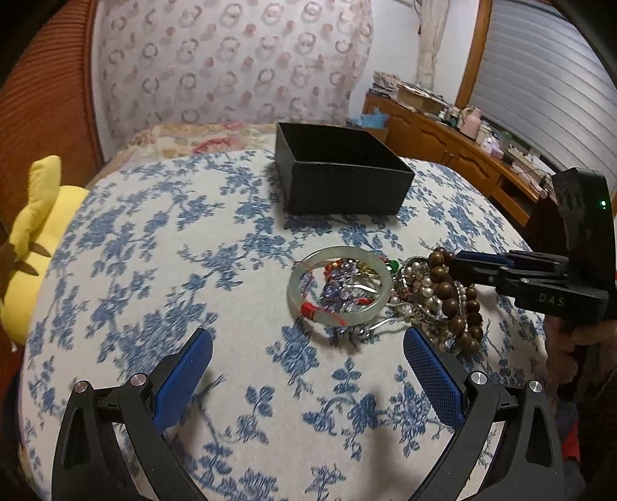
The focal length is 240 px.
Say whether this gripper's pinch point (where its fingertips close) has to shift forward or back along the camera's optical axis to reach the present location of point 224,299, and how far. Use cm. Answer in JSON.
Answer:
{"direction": "forward", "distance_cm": 2.6}

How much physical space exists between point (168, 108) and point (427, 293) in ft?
7.113

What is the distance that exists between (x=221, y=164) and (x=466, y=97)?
2.113 meters

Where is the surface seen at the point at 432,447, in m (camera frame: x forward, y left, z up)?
(0.101, -0.080, -0.119)

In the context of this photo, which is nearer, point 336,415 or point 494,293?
point 336,415

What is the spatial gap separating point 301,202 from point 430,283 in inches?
5.26

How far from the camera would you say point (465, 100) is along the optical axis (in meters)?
1.280

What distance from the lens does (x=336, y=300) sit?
0.518ft

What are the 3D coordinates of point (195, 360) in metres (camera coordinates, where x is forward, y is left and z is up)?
(0.089, 0.049, -0.043)

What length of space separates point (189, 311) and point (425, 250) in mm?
223

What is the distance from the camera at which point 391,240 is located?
22.4cm

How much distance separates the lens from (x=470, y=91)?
120.7 centimetres

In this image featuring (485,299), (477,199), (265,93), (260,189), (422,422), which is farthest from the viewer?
(265,93)

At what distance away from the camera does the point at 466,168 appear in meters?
1.127

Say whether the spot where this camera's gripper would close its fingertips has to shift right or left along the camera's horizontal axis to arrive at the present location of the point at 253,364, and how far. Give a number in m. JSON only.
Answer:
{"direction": "left", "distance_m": 0.032}

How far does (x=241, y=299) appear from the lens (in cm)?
15.9

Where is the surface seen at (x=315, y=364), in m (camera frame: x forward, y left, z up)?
(0.136, -0.005, -0.063)

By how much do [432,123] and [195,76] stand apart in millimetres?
1818

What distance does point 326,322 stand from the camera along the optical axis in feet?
0.459

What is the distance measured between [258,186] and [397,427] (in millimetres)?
258

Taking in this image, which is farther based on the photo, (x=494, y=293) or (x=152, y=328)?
(x=494, y=293)

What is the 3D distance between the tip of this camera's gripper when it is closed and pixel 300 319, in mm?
26

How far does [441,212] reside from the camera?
287 millimetres

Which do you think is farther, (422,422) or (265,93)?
(265,93)

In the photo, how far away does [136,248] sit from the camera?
17.1 centimetres

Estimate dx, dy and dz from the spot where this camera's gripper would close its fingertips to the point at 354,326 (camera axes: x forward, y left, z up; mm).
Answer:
(26, -32, -9)

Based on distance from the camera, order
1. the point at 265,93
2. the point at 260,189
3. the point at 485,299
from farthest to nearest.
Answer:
the point at 265,93
the point at 260,189
the point at 485,299
